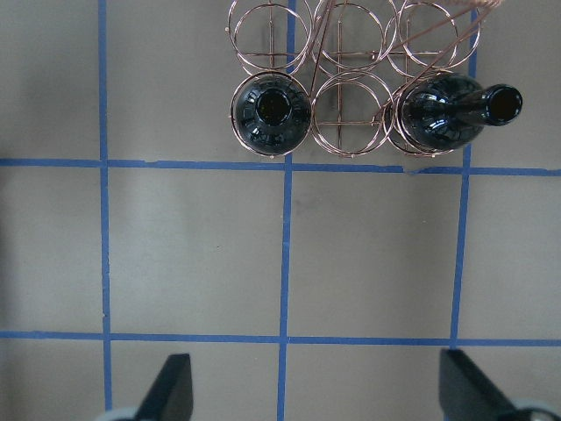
Prompt: In gripper-forward terms, how far away is the bottle @ <444, 110> from the tips? (Unit: cm)
Response: 20.4cm.

Prompt: How do I reposition the tool tip sideways and up or down so it's aimed at the bottle @ <444, 110>? (Unit: cm)
Response: Right: 12.8cm; up: 12.8cm.

